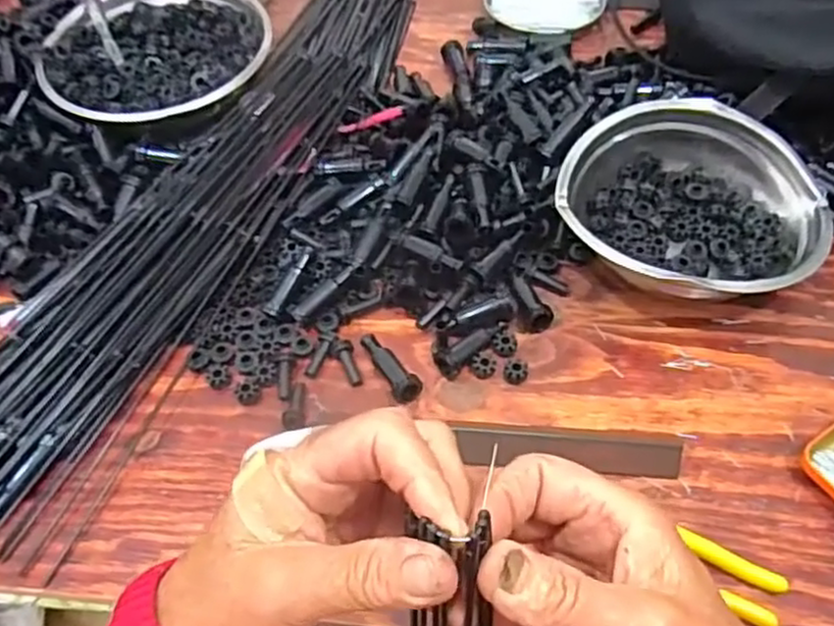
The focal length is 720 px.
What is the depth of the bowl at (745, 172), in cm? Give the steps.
Edges: (554, 201), (827, 201)
Real span ≈ 22.4 cm
Apparent span = 827 - 554 = 273 px
Distance from the camera = focal length · real span / apparent span = 720 · 22.4 / 273 = 59.1 cm
